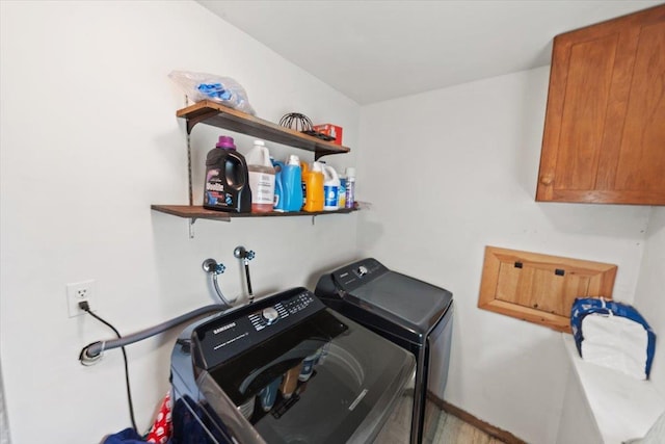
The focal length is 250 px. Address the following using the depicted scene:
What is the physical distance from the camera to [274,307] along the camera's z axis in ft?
3.75

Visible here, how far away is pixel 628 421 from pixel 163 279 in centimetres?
193

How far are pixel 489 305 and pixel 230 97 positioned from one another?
1.93 m

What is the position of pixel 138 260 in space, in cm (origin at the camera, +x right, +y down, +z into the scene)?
(-78, 15, 100)

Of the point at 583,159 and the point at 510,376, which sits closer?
the point at 583,159

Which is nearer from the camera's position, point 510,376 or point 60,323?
point 60,323

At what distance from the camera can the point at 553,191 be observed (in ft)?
4.05

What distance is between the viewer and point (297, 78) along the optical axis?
158cm

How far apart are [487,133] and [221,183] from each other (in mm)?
1679

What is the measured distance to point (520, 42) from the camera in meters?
1.26

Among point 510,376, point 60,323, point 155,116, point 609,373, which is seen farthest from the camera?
point 510,376

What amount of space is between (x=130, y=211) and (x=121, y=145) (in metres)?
0.25

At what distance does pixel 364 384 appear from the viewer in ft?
2.89

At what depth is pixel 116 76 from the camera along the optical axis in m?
0.89

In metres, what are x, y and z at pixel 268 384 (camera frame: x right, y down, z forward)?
(-0.21, 0.53, 0.81)

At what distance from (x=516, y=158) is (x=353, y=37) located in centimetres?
122

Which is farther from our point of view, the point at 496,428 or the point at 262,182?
the point at 496,428

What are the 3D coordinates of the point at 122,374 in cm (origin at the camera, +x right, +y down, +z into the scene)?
(-83, 60, 99)

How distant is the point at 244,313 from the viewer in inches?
41.6

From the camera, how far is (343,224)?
213 centimetres

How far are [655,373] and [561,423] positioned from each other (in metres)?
0.66

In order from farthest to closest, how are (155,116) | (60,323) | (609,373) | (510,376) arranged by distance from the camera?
(510,376) > (609,373) > (155,116) > (60,323)

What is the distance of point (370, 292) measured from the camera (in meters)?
1.53
